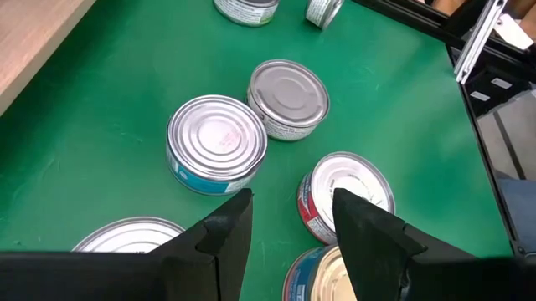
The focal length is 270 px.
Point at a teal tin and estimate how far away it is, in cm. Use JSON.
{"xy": [217, 143], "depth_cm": 21.8}
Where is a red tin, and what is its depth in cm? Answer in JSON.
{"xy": [353, 176], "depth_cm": 24.6}
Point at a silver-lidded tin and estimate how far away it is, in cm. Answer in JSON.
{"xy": [288, 92], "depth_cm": 27.5}
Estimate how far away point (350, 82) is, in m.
0.37
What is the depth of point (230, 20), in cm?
34.5
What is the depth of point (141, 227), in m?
0.17
